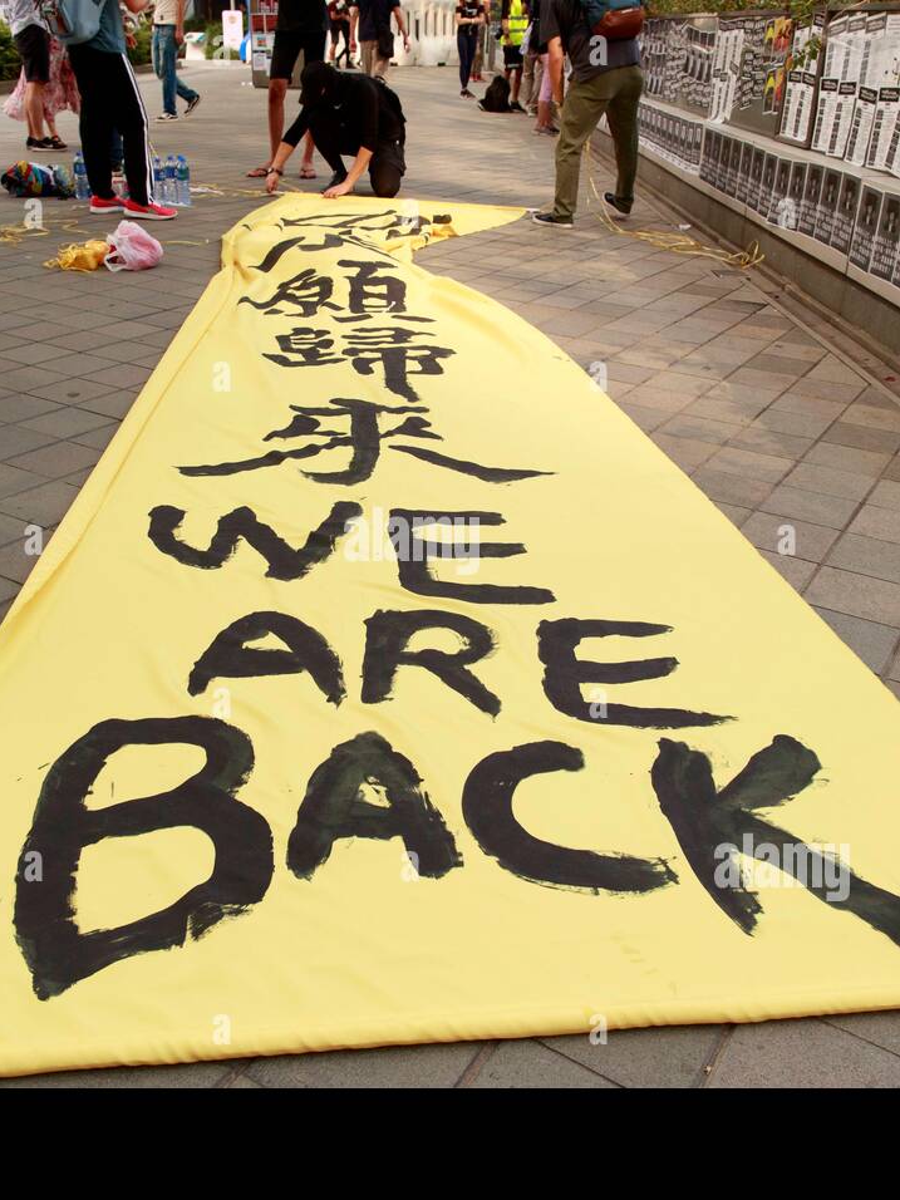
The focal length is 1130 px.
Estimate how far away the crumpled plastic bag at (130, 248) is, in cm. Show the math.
Edges: (105, 254), (163, 254)
True size ≈ 31.9 cm
Apparent size = 163 - 105 = 58 px
Depth = focal length * true size / apparent size = 1130 * 31.9 / 58 = 621.5 cm
